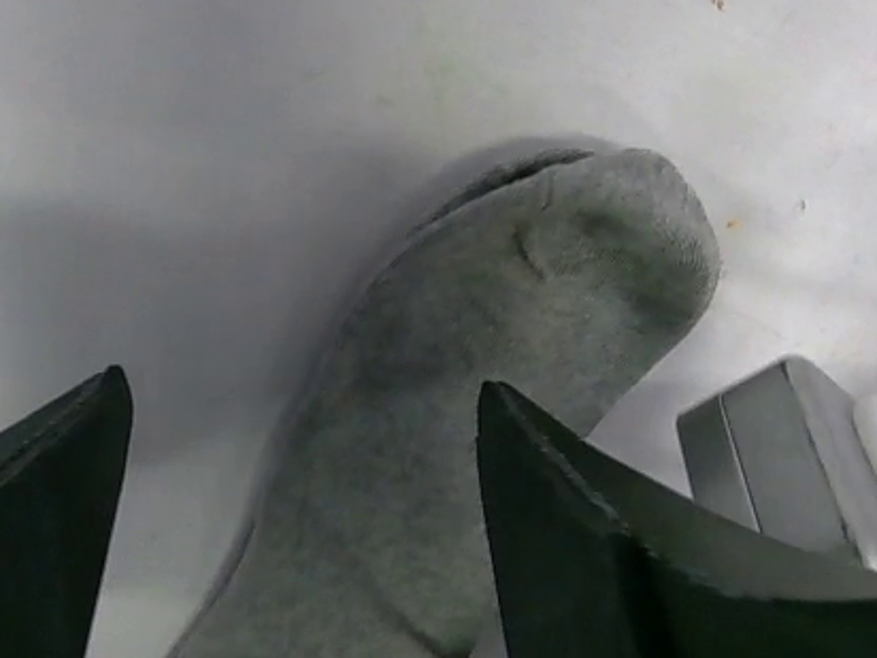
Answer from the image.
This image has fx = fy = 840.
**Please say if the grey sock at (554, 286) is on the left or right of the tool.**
right

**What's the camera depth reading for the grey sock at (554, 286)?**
approximately 175 mm

